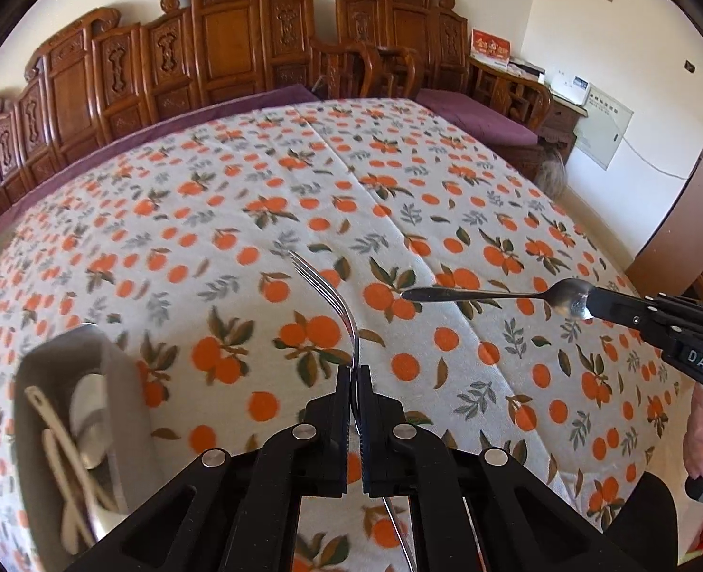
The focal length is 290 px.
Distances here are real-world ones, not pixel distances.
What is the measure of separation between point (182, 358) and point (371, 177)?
0.290 m

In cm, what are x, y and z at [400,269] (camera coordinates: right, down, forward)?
(4.3, -1.5, 25.5)

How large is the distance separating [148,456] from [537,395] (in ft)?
0.937

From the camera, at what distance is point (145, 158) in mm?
391

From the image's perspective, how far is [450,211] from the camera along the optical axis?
1.042 feet

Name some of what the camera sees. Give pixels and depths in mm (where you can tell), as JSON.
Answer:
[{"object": "orange-print tablecloth", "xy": [450, 206], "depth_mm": 323}, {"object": "shiny metal fork", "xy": [326, 287]}]

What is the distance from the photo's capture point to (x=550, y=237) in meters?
0.312

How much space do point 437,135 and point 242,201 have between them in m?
0.368

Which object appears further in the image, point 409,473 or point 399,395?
point 399,395

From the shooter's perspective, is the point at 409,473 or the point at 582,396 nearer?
the point at 409,473

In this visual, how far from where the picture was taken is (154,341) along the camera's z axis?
194 millimetres

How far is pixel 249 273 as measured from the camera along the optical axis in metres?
0.241

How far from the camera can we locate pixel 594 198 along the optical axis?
1.188m

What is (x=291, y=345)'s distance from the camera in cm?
20.4

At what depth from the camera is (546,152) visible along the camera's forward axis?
1.240 meters

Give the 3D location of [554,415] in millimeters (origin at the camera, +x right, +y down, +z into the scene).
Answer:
(162, 101, 174)

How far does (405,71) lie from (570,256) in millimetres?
774

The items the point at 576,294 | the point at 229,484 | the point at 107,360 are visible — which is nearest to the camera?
the point at 229,484
